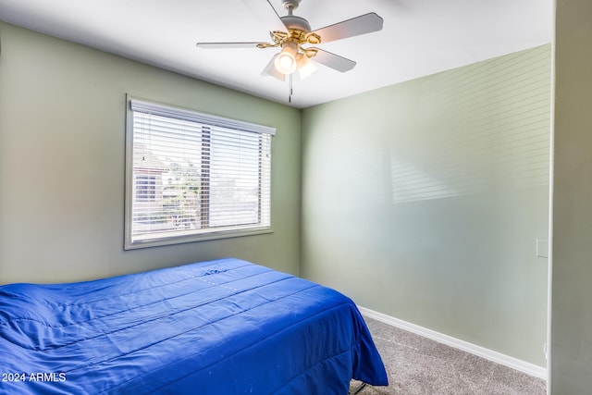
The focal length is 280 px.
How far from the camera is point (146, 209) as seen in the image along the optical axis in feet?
8.29

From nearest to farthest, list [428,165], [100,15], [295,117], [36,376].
[36,376] → [100,15] → [428,165] → [295,117]

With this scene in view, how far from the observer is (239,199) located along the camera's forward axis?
3246 millimetres

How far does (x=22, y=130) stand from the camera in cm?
194

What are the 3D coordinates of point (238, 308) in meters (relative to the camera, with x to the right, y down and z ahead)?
(-0.34, 0.65, 1.65)

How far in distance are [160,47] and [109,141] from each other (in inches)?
33.8

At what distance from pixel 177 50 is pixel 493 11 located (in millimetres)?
2232

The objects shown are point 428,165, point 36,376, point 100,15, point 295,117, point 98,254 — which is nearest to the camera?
point 36,376

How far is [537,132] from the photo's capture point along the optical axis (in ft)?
6.88

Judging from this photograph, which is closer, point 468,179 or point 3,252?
point 3,252

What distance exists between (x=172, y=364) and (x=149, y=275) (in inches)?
53.0

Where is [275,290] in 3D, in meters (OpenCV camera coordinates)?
(-0.14, 0.64, 1.94)

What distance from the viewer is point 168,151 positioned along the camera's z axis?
8.68 feet

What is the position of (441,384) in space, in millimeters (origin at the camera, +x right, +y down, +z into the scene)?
(1035, 1327, 2000)

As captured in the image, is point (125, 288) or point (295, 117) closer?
point (125, 288)

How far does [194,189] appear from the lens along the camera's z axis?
9.30 ft

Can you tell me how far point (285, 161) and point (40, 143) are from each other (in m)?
2.37

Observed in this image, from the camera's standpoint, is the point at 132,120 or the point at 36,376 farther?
the point at 132,120

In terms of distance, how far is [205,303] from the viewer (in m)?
1.72

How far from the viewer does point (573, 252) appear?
4.38 ft

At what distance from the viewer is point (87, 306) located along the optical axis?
1.67 meters

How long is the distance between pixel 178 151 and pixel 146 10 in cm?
120

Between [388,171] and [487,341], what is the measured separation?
5.62 feet
